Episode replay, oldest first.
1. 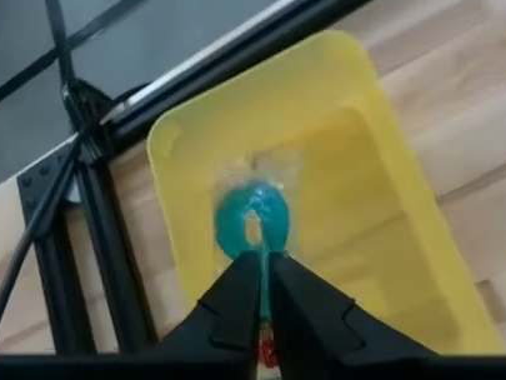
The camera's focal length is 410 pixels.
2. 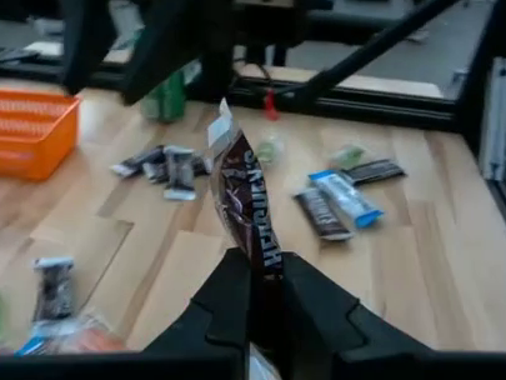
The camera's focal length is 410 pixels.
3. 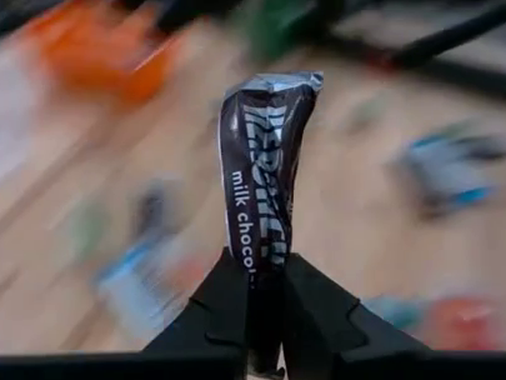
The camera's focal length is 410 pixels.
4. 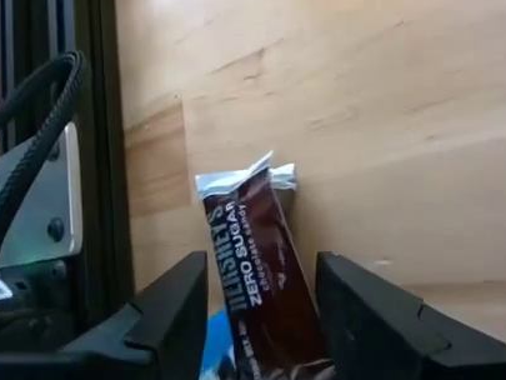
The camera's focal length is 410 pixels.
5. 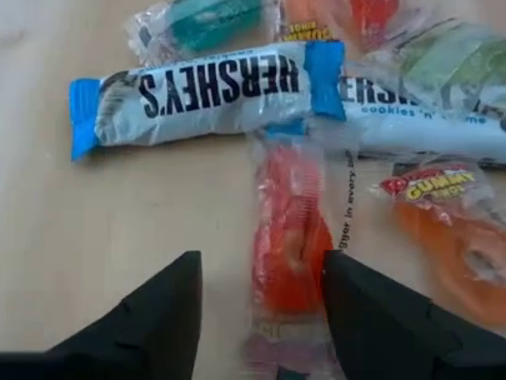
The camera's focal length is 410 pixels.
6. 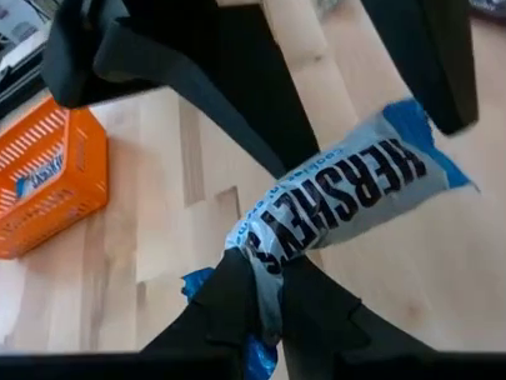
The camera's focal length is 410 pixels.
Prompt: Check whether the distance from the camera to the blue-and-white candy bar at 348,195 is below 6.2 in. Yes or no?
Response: Yes

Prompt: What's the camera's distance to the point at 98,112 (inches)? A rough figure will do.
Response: Approximately 16 in

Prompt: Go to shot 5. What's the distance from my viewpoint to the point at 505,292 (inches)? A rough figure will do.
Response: Approximately 4 in

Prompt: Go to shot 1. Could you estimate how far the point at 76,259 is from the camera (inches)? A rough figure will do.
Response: Approximately 12 in

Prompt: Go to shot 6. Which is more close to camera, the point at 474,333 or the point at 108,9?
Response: The point at 108,9

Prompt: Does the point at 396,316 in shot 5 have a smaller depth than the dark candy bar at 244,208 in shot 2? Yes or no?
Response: Yes

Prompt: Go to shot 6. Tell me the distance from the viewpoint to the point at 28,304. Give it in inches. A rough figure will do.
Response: Approximately 13 in

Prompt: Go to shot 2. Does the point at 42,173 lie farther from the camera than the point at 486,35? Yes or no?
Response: No

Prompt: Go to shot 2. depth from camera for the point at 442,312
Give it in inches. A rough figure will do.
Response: Approximately 13 in

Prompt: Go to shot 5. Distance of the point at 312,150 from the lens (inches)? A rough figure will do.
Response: Approximately 5 in

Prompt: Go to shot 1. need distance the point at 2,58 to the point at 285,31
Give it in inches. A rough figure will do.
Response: Approximately 72 in

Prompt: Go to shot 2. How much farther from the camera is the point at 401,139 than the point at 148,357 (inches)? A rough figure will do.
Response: Approximately 20 in

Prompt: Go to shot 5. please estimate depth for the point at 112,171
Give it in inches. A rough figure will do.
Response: Approximately 5 in

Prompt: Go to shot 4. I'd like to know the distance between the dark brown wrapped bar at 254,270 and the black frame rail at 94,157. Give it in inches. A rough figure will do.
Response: Approximately 3 in

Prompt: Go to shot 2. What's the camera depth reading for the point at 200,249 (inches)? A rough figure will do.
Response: Approximately 14 in

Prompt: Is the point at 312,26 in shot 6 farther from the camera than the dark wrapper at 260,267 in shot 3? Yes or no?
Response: Yes

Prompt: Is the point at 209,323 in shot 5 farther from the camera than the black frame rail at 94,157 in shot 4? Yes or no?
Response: No

